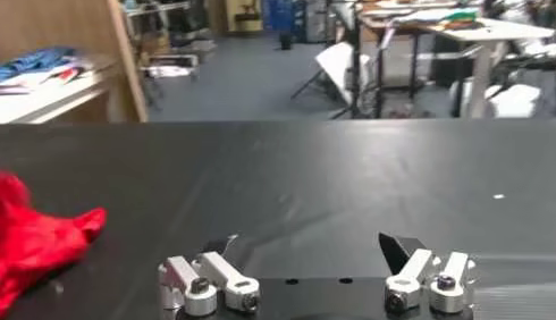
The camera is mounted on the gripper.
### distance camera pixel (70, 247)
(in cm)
35.5 cm

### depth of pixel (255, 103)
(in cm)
340.8 cm

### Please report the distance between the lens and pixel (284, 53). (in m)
5.311 m

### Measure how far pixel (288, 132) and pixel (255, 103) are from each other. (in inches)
111.8 in

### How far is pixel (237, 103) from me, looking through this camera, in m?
3.447 m

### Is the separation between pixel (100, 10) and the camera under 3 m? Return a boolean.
true

